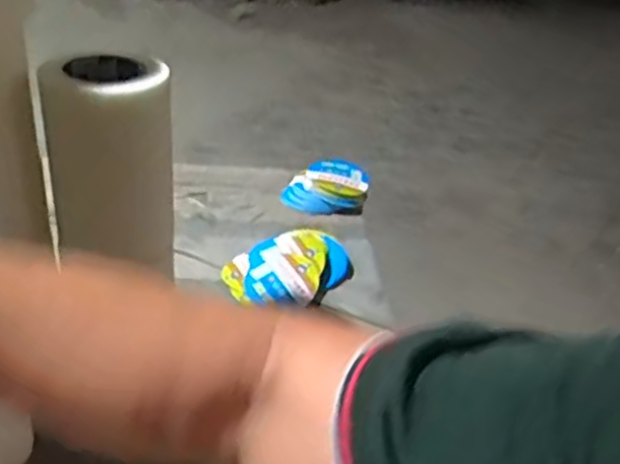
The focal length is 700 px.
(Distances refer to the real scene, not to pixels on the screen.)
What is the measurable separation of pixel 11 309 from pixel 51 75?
0.443 meters

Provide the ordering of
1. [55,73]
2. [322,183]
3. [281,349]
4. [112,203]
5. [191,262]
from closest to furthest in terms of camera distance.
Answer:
[281,349] < [55,73] < [112,203] < [191,262] < [322,183]

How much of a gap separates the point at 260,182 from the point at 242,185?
1.47 inches

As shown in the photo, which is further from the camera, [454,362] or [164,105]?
[164,105]

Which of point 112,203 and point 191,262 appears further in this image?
point 191,262

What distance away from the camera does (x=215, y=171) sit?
52.62 inches

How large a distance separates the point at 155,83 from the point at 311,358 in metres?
0.431

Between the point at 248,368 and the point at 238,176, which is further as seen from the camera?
the point at 238,176

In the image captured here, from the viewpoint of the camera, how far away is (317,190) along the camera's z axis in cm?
124.9

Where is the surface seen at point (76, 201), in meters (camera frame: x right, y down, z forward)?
(-0.247, -0.032, 0.727)

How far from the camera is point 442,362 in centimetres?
26.8

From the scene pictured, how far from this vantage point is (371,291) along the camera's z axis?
1.064 metres

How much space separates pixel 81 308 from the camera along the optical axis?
0.273m

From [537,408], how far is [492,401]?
0.59 inches

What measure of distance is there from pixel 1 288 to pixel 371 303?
81.9 centimetres

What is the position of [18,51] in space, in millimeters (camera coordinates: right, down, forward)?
(-280, -174, 662)

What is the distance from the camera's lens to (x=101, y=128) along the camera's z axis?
0.671 m

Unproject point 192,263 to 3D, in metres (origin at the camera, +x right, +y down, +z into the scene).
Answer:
(-0.181, 0.048, 1.065)

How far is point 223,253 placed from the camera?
3.655 feet

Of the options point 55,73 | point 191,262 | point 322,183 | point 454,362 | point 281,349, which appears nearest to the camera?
point 454,362

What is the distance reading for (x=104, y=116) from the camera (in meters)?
0.661

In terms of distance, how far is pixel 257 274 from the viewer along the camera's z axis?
3.409ft

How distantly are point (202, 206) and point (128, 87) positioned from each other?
1.925 ft
